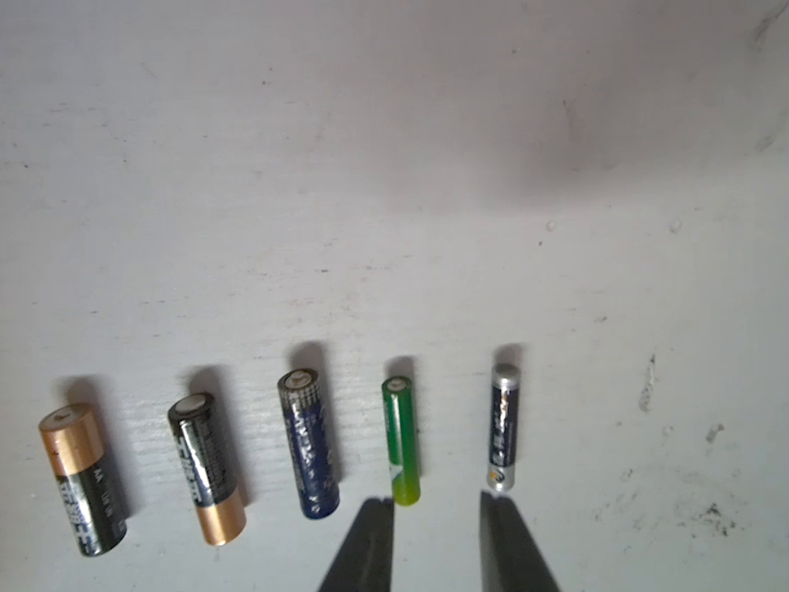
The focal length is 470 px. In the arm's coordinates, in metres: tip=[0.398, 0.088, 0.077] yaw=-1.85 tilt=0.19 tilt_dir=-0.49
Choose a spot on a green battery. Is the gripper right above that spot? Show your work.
Green battery: pixel (402, 447)
Spot straight below the gripper: (424, 360)
Error right in the picture ≈ -0.007 m
Error up in the picture ≈ -0.026 m
Picture right, in the arm's axes = (cos(yaw), sin(yaw)) = (cos(-1.85), sin(-1.85)) = (-0.276, -0.961)
Picture up, in the arm's axes = (-sin(yaw), cos(yaw)) = (0.961, -0.276)
Move = error right × picture right + error up × picture up = -0.007 × (-0.276, -0.961) + (-0.026) × (0.961, -0.276) = (-0.023, 0.014) m
New position = tip + move = (0.398, 0.088) + (-0.023, 0.014) = (0.375, 0.102) m
Length of the move = √((-0.023)² + 0.014²) = 0.027 m
Lined up (within 0.02 m)? 0.027 ≥ 0.02, so no
